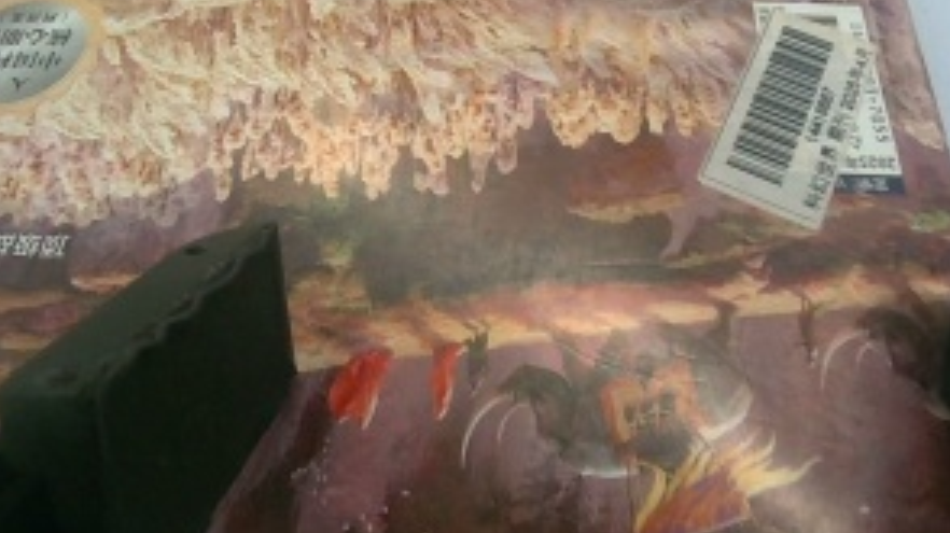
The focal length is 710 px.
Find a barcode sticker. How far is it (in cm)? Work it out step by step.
Location: (770, 166)
Endpoints: (738, 93), (848, 139)
Apparent size = √((848 − 738)² + (139 − 93)²) = 119 px
True size ≈ 1.9 cm
Distance from the camera = focal length × true size ÷ apparent size = 710 × 1.9 ÷ 119 = 11.3 cm
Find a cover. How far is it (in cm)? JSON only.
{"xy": [615, 405], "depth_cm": 9.5}
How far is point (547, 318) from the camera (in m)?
0.101
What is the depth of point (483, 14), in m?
0.128
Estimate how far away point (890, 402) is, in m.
0.094
